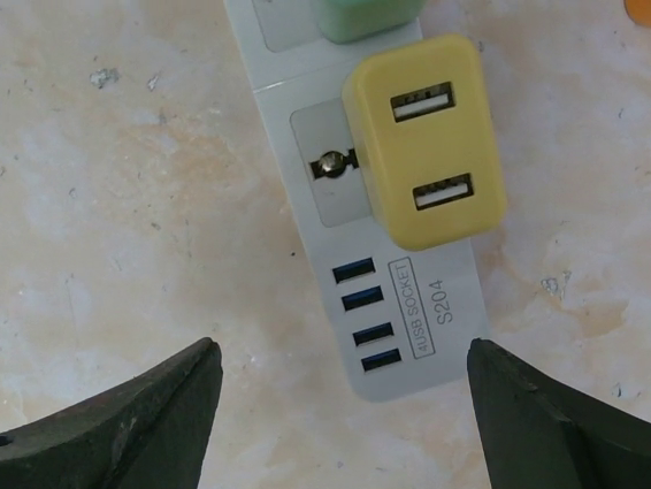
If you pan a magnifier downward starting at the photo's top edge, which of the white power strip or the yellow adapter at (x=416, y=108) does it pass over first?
the yellow adapter
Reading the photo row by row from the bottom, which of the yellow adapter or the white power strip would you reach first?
the white power strip
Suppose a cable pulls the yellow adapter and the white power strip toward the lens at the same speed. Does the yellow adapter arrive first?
yes
